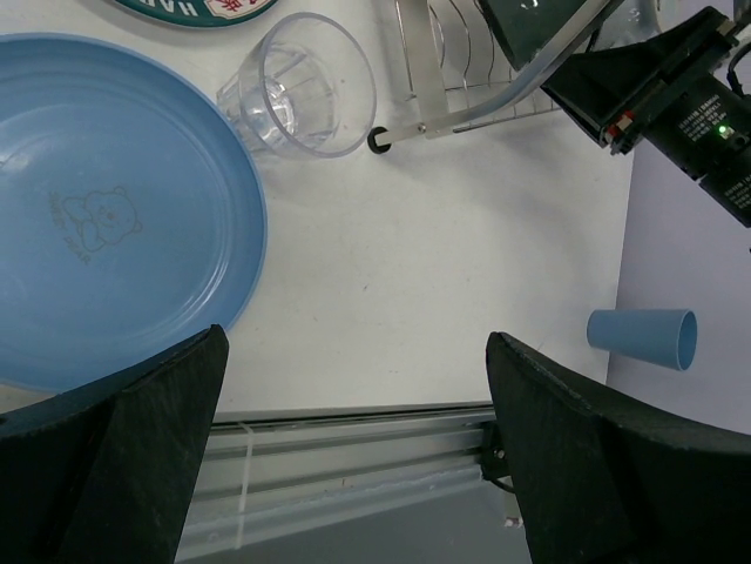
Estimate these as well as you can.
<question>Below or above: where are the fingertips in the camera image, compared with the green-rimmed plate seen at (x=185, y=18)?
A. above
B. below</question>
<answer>B</answer>
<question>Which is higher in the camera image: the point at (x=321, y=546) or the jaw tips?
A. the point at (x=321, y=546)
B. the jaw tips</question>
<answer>B</answer>
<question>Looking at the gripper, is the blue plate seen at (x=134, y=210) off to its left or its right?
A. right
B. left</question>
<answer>B</answer>
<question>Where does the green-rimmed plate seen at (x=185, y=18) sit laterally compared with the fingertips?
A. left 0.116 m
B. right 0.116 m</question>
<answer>A</answer>
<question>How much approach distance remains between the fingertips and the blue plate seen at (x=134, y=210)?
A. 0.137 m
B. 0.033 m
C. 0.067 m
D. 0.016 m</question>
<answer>A</answer>
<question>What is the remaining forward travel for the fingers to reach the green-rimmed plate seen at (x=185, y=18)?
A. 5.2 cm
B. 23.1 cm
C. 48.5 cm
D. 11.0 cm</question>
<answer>B</answer>
